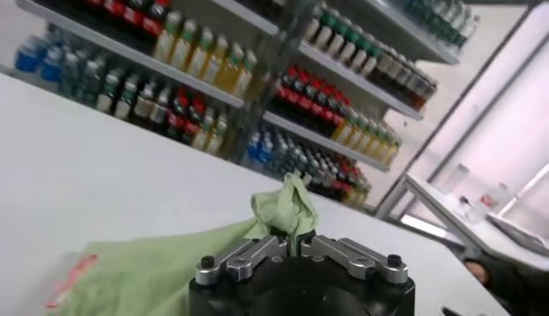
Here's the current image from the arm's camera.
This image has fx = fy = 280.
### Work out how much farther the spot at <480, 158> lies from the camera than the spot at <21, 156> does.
7.6 feet

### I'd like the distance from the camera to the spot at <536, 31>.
7.2 feet

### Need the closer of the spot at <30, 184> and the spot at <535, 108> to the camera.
the spot at <30, 184>

